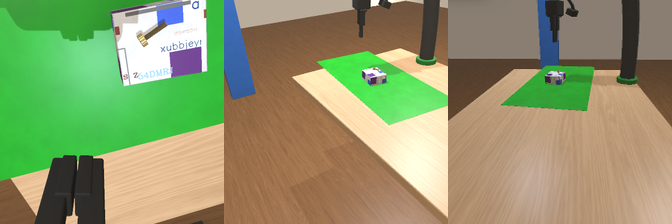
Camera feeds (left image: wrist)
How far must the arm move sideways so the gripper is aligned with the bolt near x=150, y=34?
For the bolt near x=150, y=34: 5.6cm right.
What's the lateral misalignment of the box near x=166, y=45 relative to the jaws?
My estimate is 7.2cm right.
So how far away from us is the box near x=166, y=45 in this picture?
The box near x=166, y=45 sits about 23.0cm away.
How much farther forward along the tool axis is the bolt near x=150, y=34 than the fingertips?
It's 11.7cm.
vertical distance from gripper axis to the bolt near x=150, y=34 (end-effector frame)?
About 5.0cm up.
